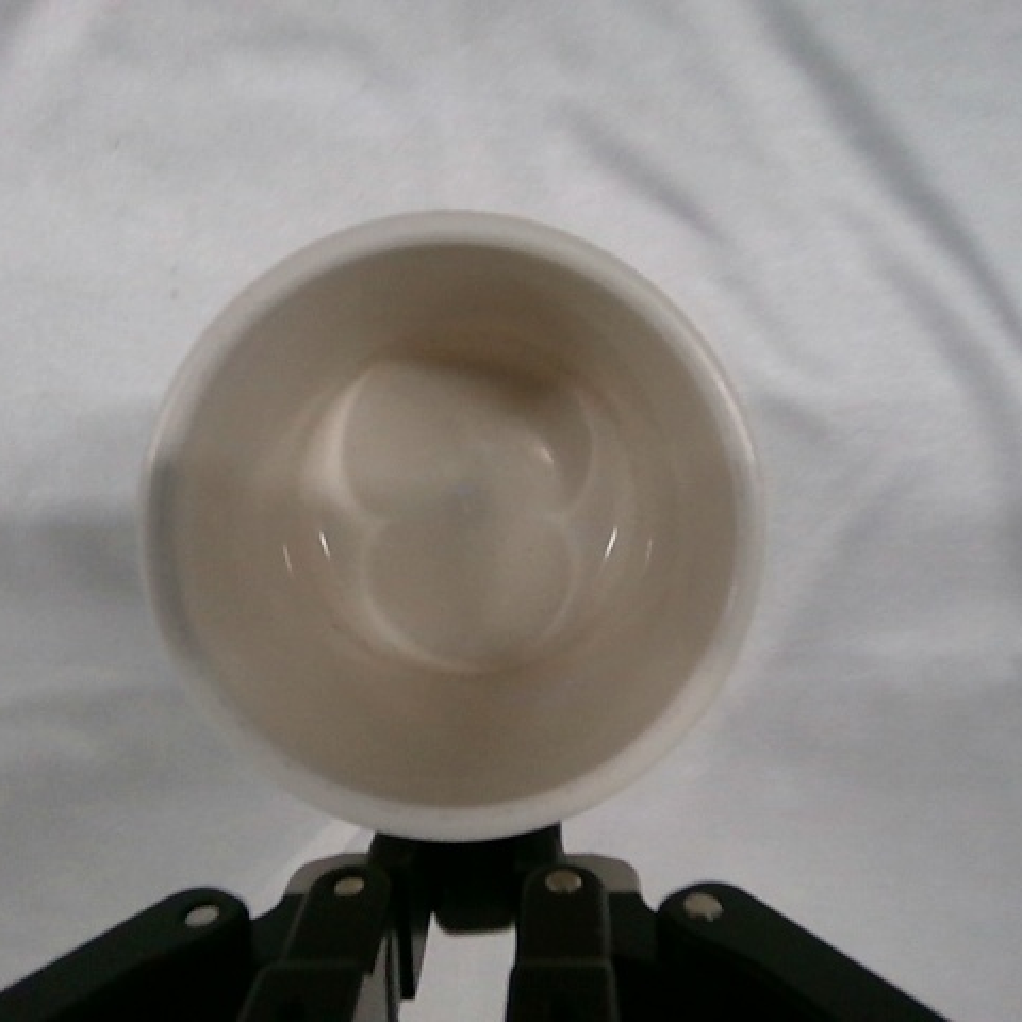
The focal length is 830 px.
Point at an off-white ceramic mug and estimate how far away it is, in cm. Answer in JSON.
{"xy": [452, 516], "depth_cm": 20.7}
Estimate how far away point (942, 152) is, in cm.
29.2
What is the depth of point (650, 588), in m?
0.18
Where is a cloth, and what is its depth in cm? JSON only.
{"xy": [925, 213], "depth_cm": 29.4}
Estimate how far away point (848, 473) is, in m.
0.30
